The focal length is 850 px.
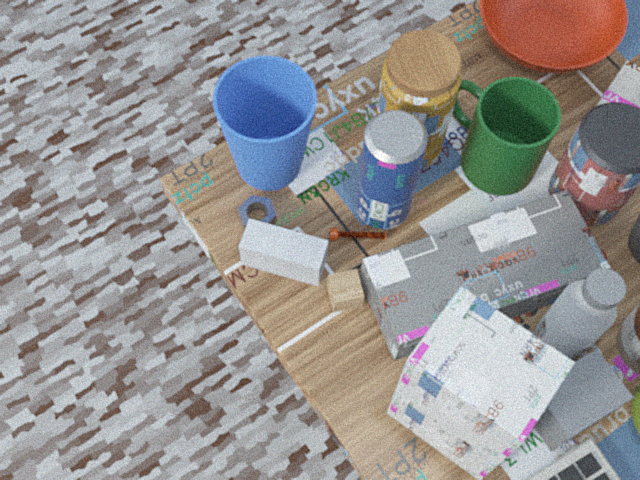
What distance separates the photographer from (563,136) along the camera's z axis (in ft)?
2.859

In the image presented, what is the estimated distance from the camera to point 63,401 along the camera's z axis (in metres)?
1.483

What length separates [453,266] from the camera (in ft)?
2.475

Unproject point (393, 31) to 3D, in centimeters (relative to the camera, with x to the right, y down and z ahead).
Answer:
(15.8, -44.8, 183.3)

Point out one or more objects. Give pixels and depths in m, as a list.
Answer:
- can (601, 162): 0.734 m
- bolt (355, 234): 0.811 m

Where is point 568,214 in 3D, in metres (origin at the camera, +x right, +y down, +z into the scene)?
(0.227, -0.023, 0.778)

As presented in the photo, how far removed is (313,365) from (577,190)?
29.0cm

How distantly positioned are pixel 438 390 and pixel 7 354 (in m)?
1.114

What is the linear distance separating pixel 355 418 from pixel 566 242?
246 mm

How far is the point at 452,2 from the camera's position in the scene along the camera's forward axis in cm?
186.9

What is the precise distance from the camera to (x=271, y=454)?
1.451 metres

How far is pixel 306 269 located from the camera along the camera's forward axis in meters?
0.769

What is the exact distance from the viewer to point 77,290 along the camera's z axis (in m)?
1.570

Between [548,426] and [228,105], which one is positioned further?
[228,105]

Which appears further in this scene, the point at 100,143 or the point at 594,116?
the point at 100,143

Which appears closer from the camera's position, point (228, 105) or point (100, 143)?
point (228, 105)

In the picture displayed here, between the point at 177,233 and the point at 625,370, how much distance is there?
1.022 meters

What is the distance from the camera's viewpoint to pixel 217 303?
1564 millimetres
